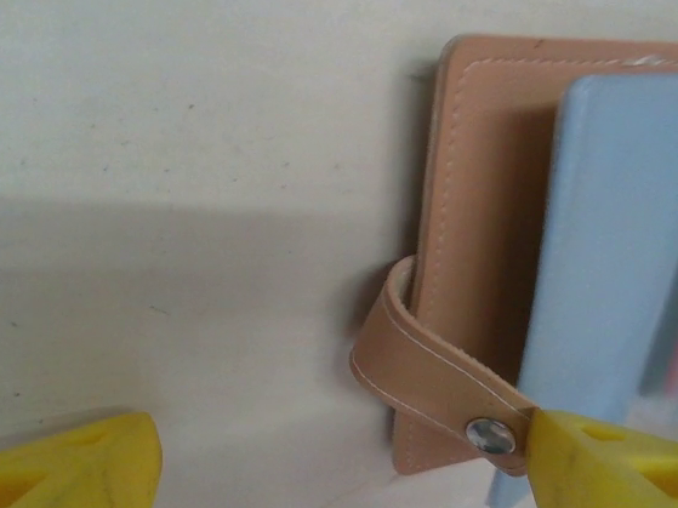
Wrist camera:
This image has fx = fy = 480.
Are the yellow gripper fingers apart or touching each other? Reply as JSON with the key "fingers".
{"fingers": "apart"}
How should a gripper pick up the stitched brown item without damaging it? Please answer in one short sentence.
Grip it gently by its edge, without tugging hard on the strap.
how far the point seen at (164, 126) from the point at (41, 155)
2.0 cm.
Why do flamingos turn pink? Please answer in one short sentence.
They get their pink colour from pigments in the algae and shrimp they eat.
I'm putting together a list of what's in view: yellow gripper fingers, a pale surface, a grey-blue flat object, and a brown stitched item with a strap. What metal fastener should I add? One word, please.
Snap
